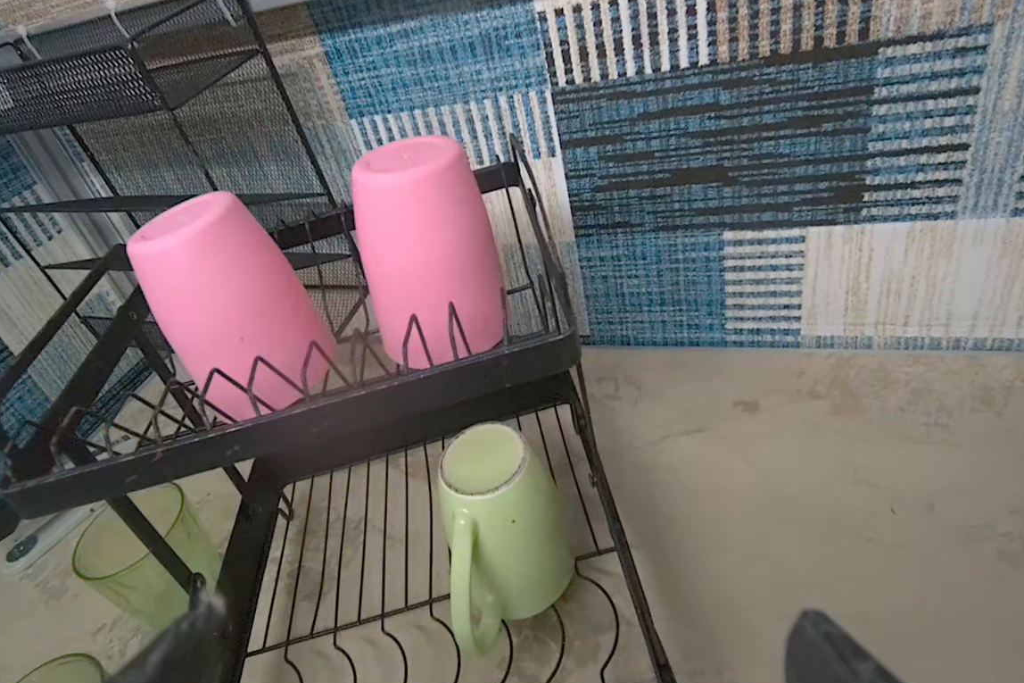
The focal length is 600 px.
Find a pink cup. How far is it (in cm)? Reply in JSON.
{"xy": [426, 237], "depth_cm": 30.3}
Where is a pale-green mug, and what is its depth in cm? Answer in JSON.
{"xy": [504, 512], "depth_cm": 36.4}
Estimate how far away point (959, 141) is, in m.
0.462
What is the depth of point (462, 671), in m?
0.400
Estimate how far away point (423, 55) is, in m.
0.552
